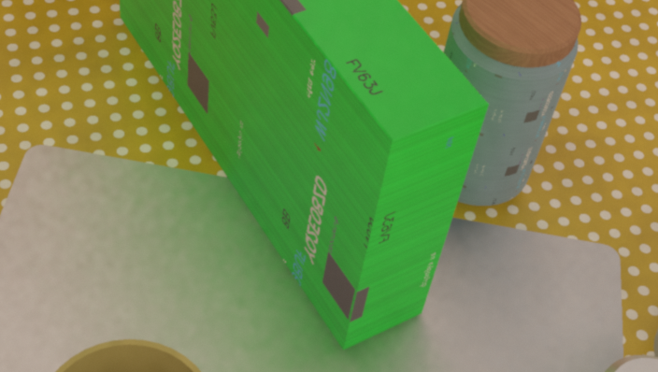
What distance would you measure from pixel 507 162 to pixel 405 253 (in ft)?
0.42

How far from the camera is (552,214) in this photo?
76.7 centimetres

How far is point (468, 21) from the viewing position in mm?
665

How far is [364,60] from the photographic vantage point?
56.8 cm

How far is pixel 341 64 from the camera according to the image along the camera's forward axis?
1.853ft

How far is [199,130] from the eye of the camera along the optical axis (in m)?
0.77

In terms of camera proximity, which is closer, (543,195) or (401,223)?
(401,223)

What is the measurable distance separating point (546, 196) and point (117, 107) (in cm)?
29.6

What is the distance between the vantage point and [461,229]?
2.461 feet

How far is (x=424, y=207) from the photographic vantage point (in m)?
0.60

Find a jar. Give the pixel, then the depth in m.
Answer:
[512, 72], 0.665 m

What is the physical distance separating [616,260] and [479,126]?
0.733 feet

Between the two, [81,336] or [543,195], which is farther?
[543,195]

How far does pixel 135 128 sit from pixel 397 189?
262 millimetres

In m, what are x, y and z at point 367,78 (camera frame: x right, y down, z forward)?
(0.019, -0.052, 0.560)

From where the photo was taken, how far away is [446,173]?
0.59 metres

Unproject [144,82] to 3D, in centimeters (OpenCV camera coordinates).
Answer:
(-12.8, -7.2, 80.1)

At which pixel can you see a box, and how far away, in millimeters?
(314, 113), 601 millimeters

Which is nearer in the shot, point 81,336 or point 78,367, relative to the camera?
point 78,367
